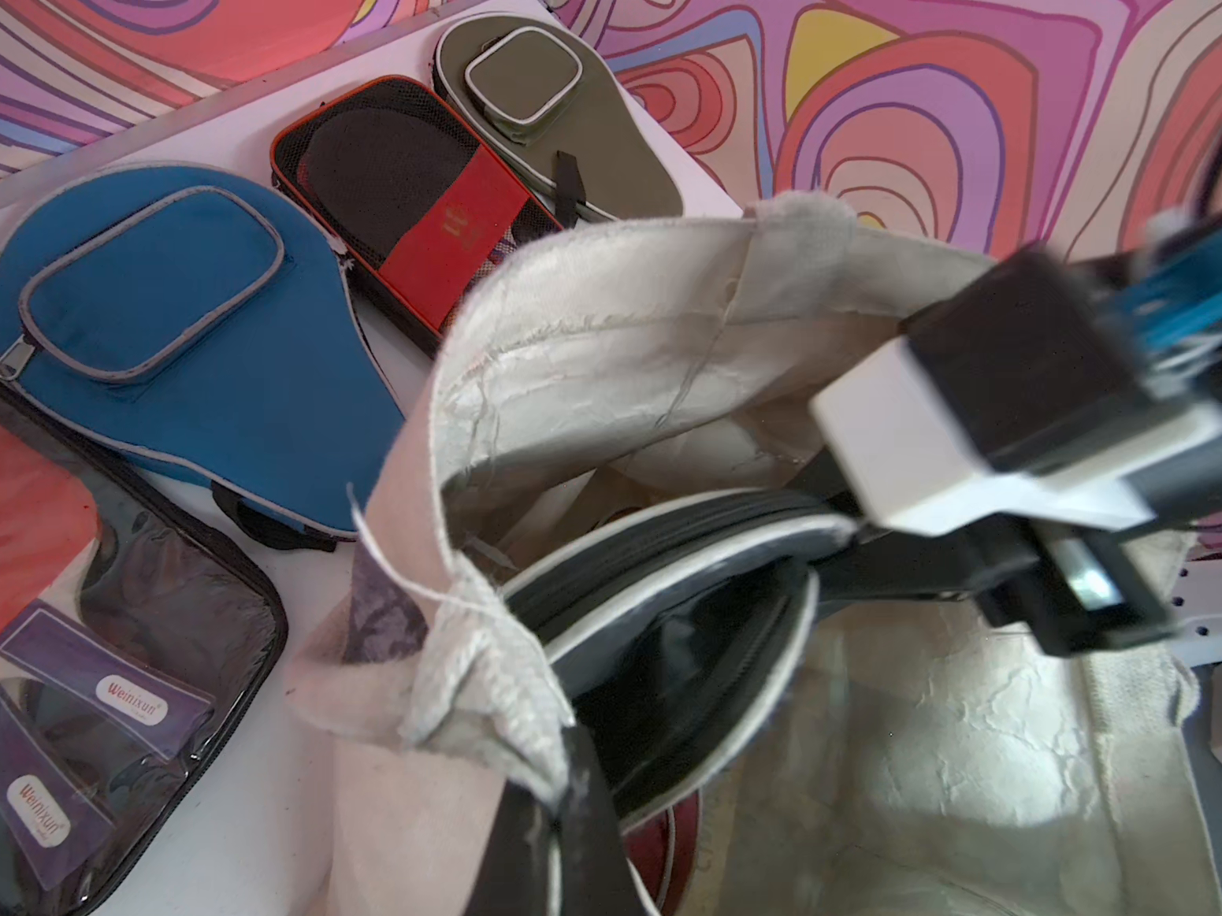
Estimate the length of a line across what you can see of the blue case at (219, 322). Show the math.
Physical span ≈ 19.8 cm
Edges: (135, 462), (292, 204)
Span in the image = √((292 − 135)² + (462 − 204)²) = 302 px
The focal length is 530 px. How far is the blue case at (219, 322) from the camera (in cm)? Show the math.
Distance from the camera = focal length × physical span ÷ span in the image = 530 × 19.8 ÷ 302 = 34.7 cm
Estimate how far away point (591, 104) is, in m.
0.561
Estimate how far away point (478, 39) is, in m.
0.534
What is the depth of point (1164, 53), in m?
0.410
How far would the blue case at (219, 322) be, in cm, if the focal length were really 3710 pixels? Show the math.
Distance from the camera = focal length × physical span ÷ span in the image = 3710 × 19.8 ÷ 302 = 243.2 cm
